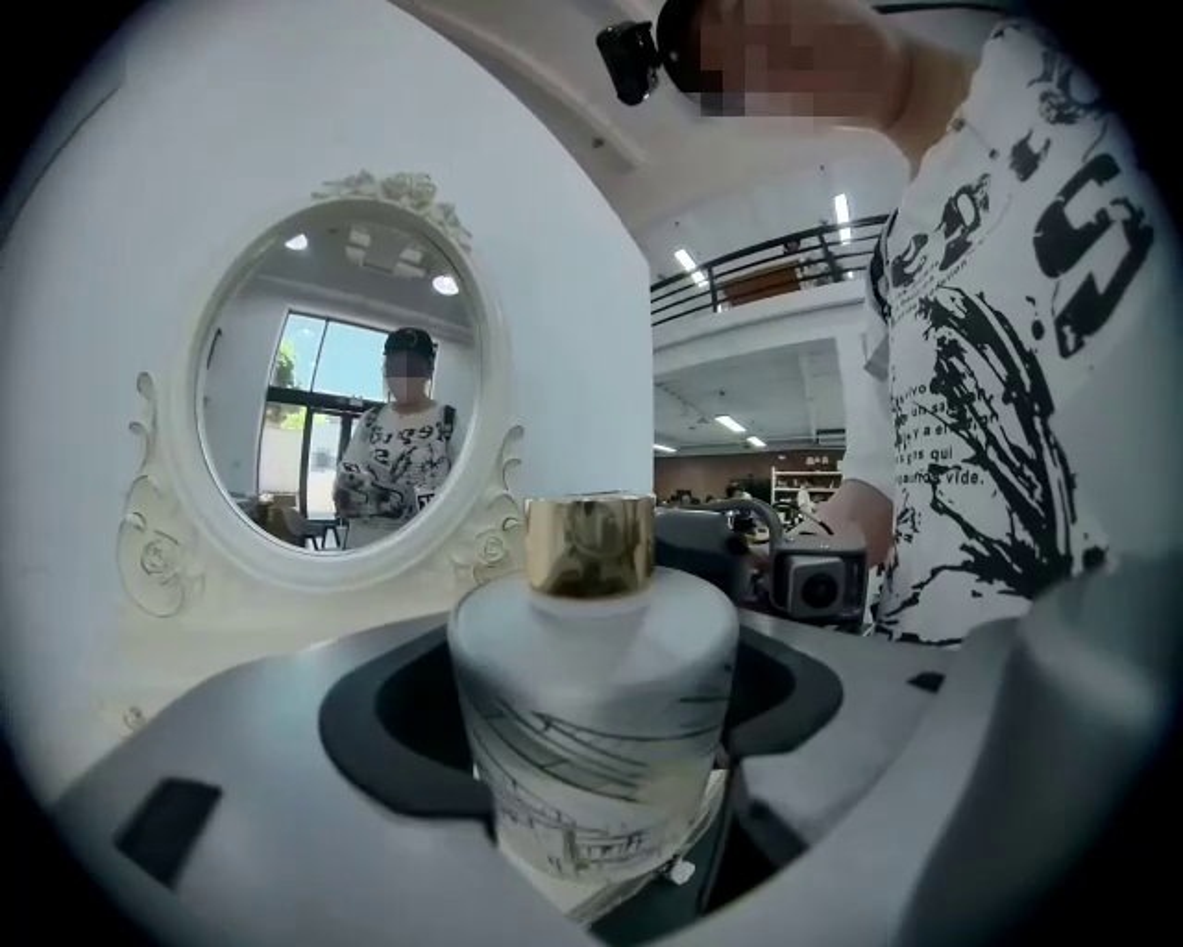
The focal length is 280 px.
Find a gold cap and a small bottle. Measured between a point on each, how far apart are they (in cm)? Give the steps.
Gold cap: at (588, 542), depth ≈ 7.9 cm
Small bottle: at (597, 648), depth ≈ 6.7 cm
Offset across the image ≈ 2.7 cm
Depth offset = 7.9 - 6.7 = 1.2 cm
Distance = √(offset across the image² + depth offset²) = √(2.7² + 1.2²) = 3.0 cm
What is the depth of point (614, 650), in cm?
6.7
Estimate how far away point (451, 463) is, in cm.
45.1
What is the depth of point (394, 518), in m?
0.384
